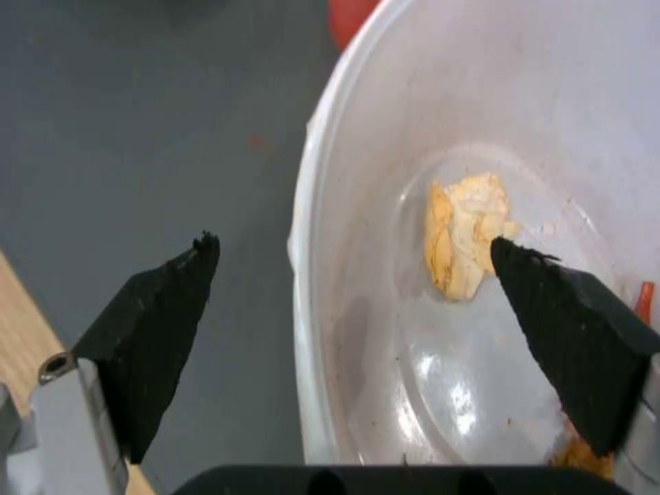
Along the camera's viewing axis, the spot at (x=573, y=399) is 9.1 centimetres out.
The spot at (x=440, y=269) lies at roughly 18.1 centimetres from the camera.
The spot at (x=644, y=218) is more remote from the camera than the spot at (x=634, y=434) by 10.9 centimetres.
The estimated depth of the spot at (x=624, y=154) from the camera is 18.3 centimetres.
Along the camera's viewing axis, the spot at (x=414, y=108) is 17.1 centimetres out.
